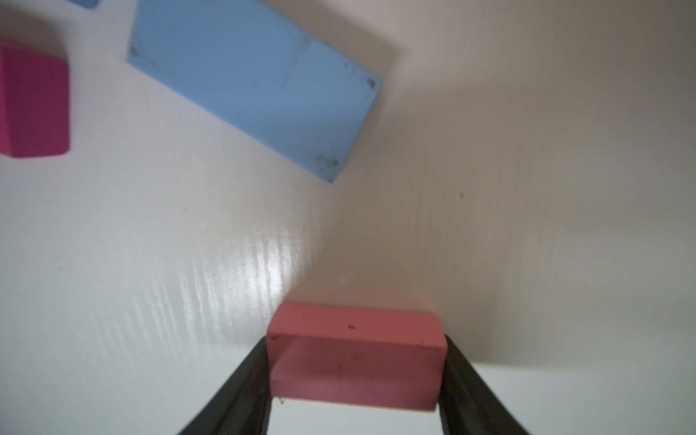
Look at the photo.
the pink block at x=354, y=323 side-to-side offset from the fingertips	right: 1 millimeter
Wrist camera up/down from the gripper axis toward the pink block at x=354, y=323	up
